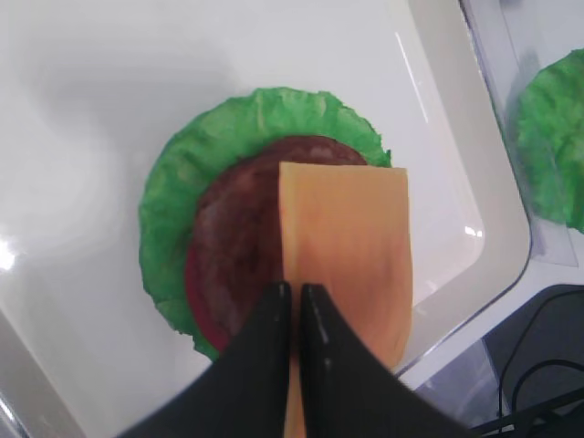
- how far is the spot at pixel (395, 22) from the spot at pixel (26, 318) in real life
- My estimate is 21.7 centimeters.
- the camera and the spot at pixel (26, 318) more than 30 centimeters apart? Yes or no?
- no
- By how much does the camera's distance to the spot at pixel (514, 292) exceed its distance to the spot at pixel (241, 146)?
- 10.8 centimeters farther.
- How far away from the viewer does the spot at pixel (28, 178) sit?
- The spot at pixel (28, 178) sits about 17.4 centimeters away.
